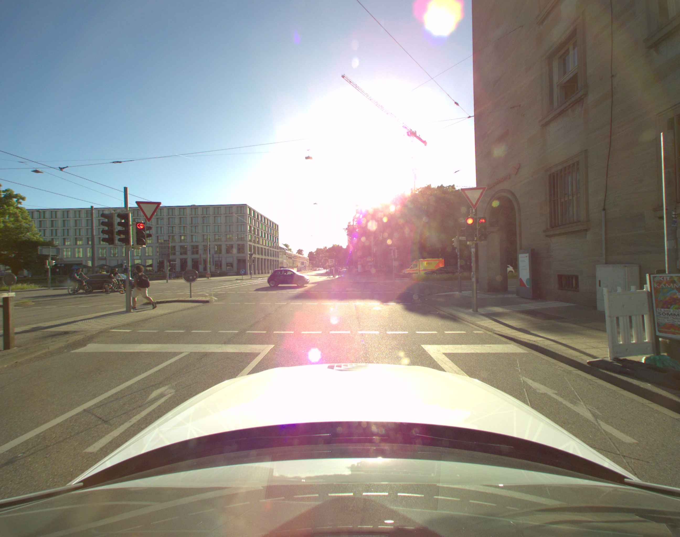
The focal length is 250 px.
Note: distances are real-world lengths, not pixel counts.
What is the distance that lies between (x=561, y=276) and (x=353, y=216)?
44.4m

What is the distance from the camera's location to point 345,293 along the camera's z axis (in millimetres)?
16028

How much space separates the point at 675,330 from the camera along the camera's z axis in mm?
3447

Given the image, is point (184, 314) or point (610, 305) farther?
point (184, 314)

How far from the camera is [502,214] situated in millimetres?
13694

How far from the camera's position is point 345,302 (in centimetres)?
1177

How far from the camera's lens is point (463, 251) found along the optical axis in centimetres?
3948

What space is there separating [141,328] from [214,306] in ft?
12.5

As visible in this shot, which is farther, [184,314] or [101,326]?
[184,314]

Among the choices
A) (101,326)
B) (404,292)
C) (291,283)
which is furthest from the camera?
(291,283)

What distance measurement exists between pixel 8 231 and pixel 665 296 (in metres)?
61.3

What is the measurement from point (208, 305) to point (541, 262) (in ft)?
44.2

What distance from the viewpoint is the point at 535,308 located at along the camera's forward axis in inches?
321

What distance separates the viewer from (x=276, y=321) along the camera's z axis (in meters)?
7.58

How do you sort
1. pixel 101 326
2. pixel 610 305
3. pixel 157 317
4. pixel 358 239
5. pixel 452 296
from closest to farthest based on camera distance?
pixel 610 305
pixel 101 326
pixel 157 317
pixel 452 296
pixel 358 239

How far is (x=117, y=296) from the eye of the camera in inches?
643

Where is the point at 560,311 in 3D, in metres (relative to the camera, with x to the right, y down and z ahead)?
(6.36, 1.28, 7.49)

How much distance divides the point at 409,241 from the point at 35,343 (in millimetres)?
40044

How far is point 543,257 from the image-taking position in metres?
9.63

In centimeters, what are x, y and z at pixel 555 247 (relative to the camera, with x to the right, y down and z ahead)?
(753, -68, 910)

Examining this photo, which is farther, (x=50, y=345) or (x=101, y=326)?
(x=101, y=326)

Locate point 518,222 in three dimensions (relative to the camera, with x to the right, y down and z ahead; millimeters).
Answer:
(7499, -1910, 11015)

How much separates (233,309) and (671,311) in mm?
10823
